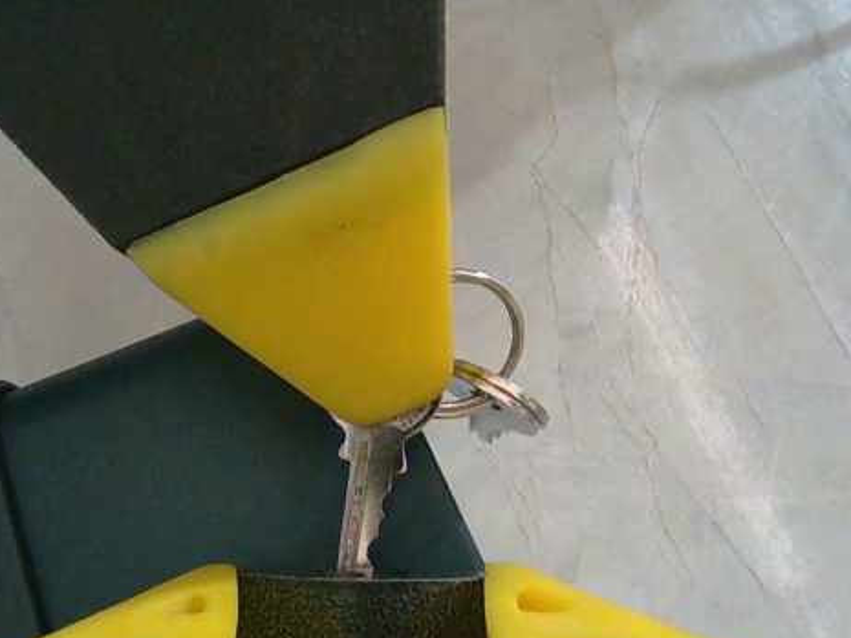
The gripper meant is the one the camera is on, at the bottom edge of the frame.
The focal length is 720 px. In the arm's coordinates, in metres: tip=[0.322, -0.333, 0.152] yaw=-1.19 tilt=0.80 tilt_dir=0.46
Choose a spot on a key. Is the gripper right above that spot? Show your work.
Key: pixel (368, 501)
Spot straight below the gripper: (363, 608)
Error right in the picture ≈ 0.001 m
Error up in the picture ≈ 0.014 m
Picture right, in the arm's axes = (cos(yaw), sin(yaw)) = (cos(-1.19), sin(-1.19)) = (0.372, -0.928)
Picture up, in the arm's axes = (-sin(yaw), cos(yaw)) = (0.928, 0.372)
Move = error right · picture right + error up · picture up = 0.001 · (0.372, -0.928) + 0.014 · (0.928, 0.372) = (0.013, 0.004) m
New position = tip + move = (0.322, -0.333) + (0.013, 0.004) = (0.335, -0.329) m
Distance to move = √(0.013² + 0.004²) = 0.014 m
Lined up (within 0.02 m)? 0.014 < 0.02, so yes
